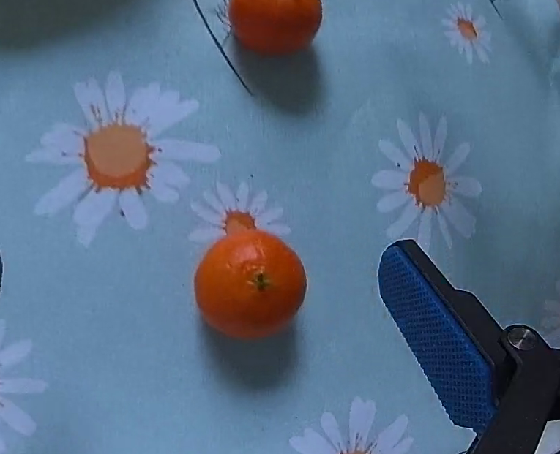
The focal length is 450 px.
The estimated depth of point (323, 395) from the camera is 17.1cm.
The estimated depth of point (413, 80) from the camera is 20.6cm.
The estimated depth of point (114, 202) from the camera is 15.3cm.
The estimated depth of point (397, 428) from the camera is 17.9cm.
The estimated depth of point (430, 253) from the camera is 19.6cm.
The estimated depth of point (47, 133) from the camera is 14.6cm.
